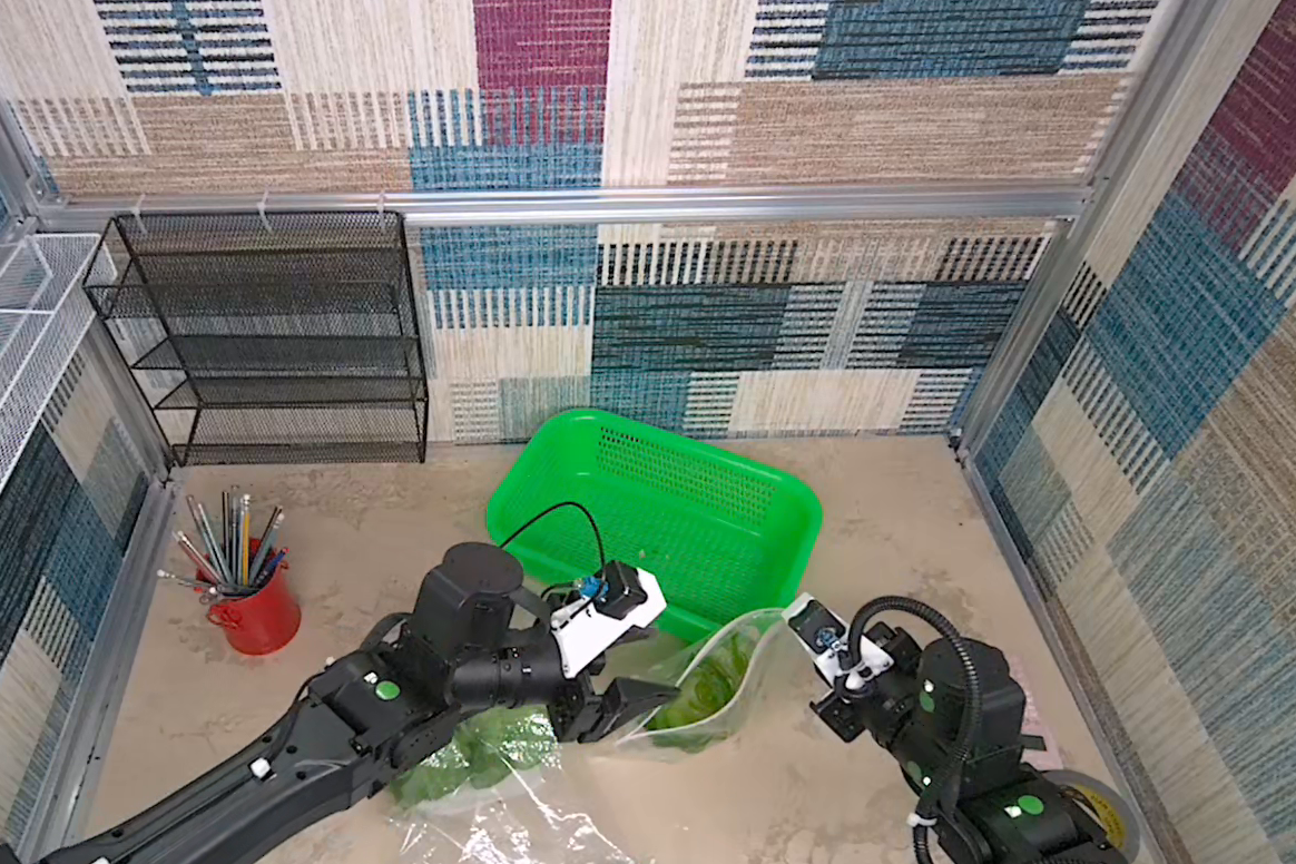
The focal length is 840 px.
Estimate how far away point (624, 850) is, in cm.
81.4
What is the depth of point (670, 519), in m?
1.136
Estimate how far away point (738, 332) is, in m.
1.131
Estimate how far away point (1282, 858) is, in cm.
75.9
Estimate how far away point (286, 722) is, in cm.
52.7
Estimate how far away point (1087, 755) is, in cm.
94.1
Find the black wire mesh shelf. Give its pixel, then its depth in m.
(251, 337), 1.114 m
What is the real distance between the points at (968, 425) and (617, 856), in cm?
83.5
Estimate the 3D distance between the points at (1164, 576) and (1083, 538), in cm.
13.6
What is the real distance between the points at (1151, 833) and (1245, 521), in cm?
36.9
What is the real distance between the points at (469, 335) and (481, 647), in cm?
64.3
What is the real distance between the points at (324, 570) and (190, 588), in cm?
20.9
